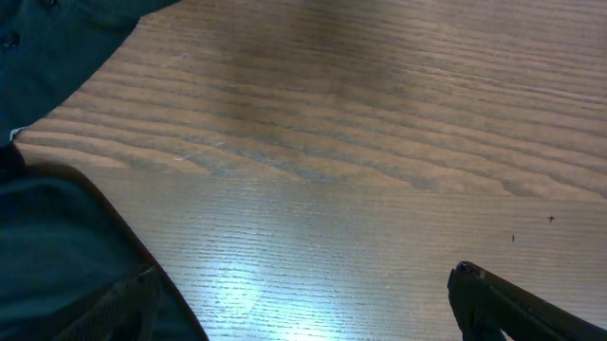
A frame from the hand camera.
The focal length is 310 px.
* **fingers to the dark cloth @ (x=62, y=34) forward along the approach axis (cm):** 16.0
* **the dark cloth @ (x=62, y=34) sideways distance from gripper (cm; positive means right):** -16.9
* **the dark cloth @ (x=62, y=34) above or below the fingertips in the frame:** above
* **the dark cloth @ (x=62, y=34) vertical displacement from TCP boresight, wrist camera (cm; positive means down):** -6.4
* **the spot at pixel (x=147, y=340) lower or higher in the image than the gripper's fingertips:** lower
